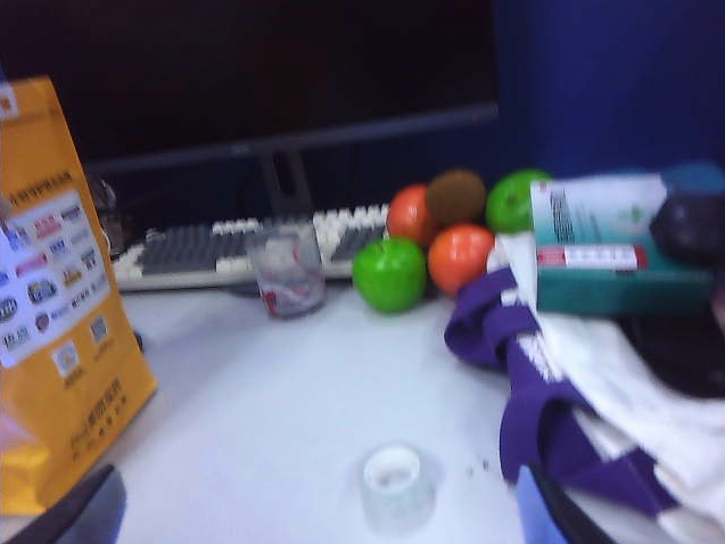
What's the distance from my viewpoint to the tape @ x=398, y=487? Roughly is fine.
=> 327 mm.
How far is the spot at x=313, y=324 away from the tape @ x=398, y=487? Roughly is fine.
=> 259 mm.
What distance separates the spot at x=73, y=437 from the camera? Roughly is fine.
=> 385 mm.
